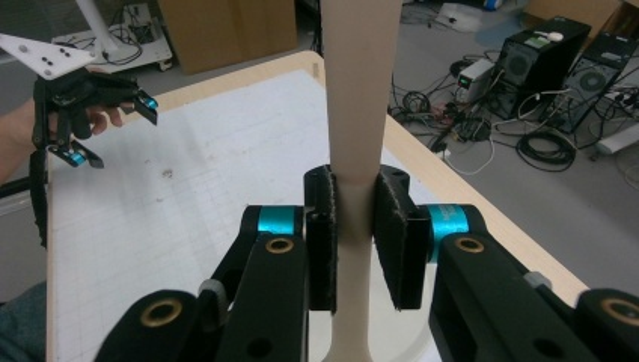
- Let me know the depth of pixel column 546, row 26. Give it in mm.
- ~1459 mm
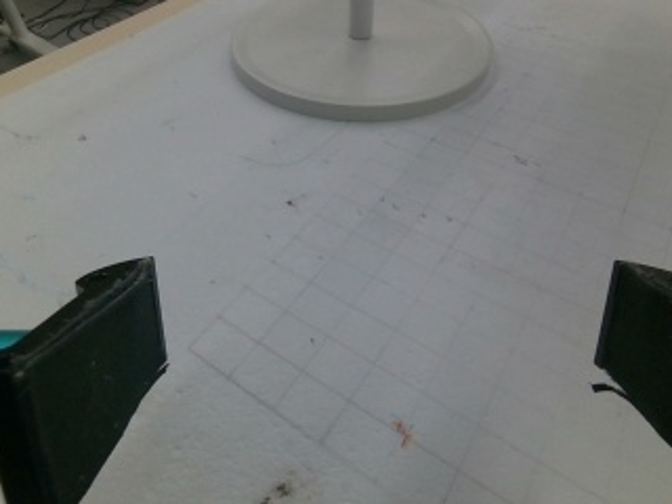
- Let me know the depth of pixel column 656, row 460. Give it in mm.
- ~168 mm
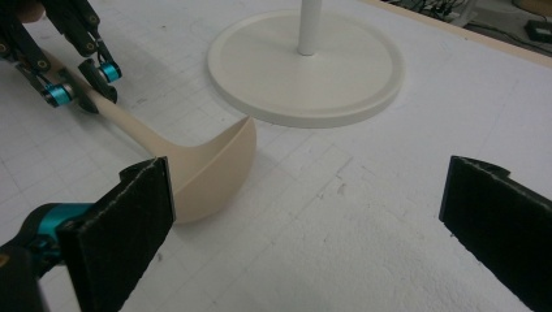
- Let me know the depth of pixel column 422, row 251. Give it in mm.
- ~175 mm
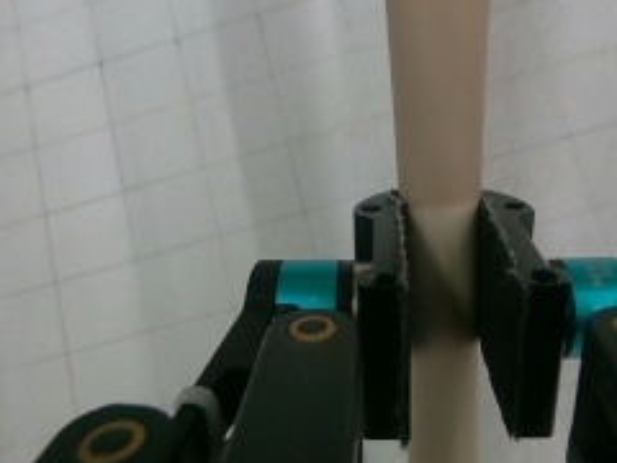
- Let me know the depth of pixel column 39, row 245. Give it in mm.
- ~164 mm
